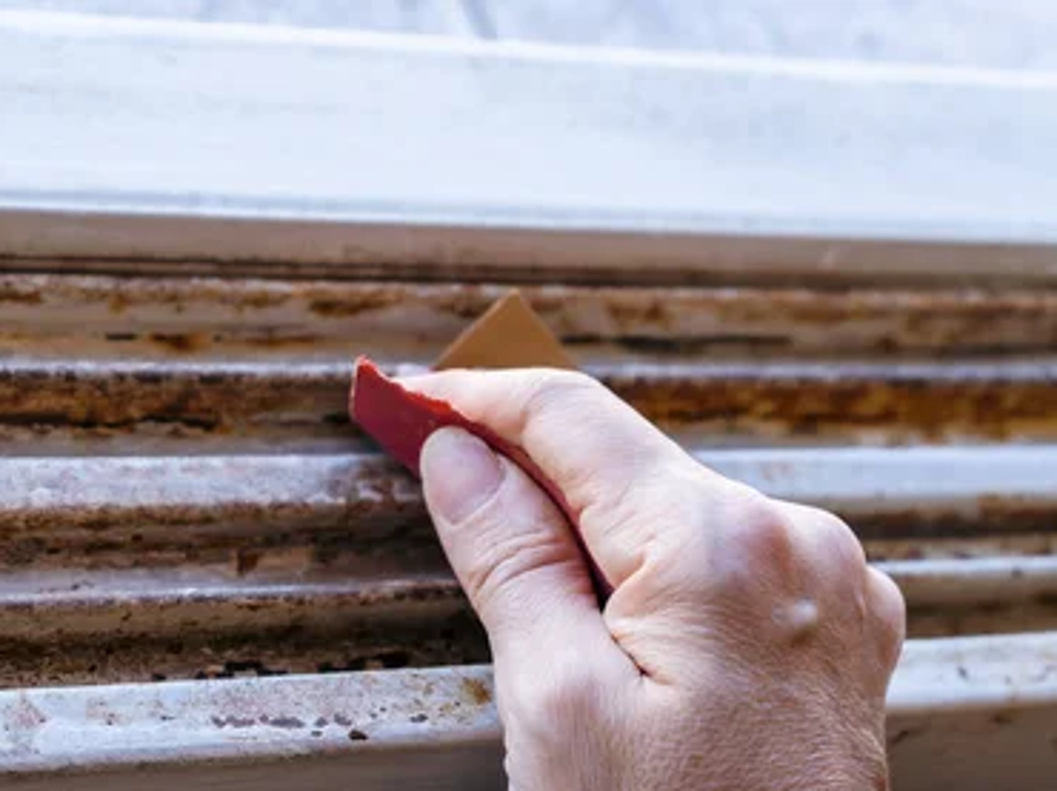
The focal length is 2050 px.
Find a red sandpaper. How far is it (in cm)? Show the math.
Location: (418, 426)
Edges: (355, 381), (607, 581)
Size in pixels = √((607 − 355)² + (581 − 381)²) = 322 px
Actual size ≈ 6.3 cm
Depth = focal length × actual size / size in pixels = 2050 × 6.3 / 322 = 40.1 cm
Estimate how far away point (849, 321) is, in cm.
46.1
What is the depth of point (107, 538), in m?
0.395
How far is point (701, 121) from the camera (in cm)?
48.7
